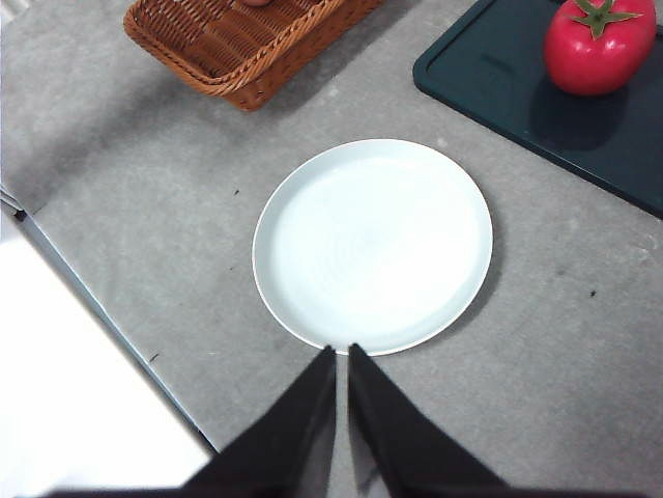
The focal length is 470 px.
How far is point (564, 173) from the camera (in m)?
0.365
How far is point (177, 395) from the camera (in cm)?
35.2
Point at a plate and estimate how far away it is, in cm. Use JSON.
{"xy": [311, 187], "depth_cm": 40.4}
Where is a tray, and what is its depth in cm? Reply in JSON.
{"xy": [487, 73], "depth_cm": 42.0}
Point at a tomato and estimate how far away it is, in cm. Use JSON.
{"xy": [598, 47], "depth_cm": 33.9}
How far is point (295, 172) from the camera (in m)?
0.400
